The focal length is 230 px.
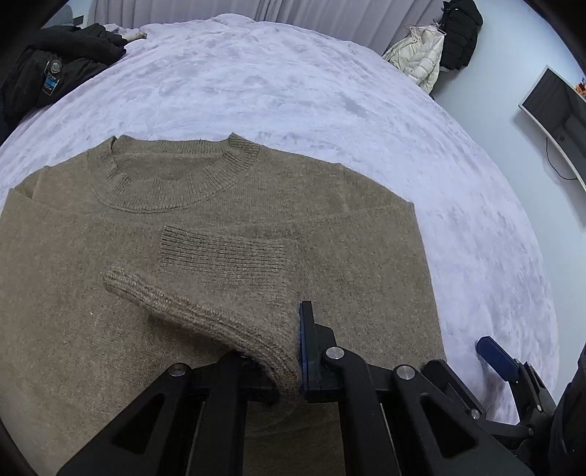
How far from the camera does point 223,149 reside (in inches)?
7.29

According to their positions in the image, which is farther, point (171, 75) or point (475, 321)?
point (171, 75)

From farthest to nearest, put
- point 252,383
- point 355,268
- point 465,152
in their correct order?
point 465,152 > point 355,268 > point 252,383

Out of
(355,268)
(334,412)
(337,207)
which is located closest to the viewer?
(334,412)

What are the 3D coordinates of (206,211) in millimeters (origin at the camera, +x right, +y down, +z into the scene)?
(-63, -28, 153)

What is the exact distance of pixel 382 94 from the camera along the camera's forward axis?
1.218ft

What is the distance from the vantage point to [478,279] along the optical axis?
0.195 meters

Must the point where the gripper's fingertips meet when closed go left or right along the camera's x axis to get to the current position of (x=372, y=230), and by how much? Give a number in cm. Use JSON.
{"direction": "right", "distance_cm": 6.3}

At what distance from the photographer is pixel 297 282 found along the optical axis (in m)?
0.136

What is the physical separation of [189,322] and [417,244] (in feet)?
0.596

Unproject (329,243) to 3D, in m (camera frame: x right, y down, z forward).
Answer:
(0.025, -0.004, 0.158)

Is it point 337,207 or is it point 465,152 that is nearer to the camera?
point 337,207

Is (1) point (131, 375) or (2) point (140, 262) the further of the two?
(2) point (140, 262)

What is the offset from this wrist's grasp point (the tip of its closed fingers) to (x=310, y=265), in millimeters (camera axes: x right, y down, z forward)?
(11, -25, 16)

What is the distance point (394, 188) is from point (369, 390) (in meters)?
0.214

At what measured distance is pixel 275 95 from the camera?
258mm

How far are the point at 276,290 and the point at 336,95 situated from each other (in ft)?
1.064

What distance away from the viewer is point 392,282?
153mm

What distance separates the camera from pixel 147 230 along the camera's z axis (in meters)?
0.131

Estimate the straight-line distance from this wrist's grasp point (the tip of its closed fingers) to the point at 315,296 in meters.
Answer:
0.016

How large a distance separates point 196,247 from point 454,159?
44.4cm

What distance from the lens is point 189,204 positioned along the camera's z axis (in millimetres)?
152

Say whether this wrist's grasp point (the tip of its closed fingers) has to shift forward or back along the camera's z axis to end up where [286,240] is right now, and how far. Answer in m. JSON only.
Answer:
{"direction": "forward", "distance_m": 0.021}

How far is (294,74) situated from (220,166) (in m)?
0.285

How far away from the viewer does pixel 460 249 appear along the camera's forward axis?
208 millimetres

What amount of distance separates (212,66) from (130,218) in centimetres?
33.7

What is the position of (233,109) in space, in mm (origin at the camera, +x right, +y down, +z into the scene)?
(-73, -168, 225)
